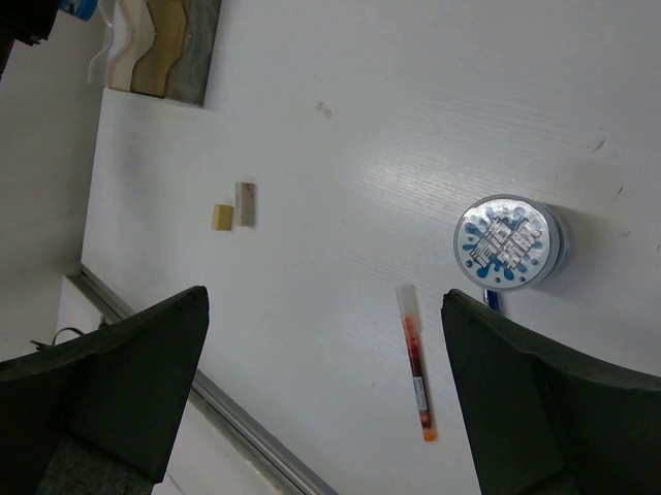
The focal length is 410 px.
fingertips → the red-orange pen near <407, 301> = 23.8 centimeters.
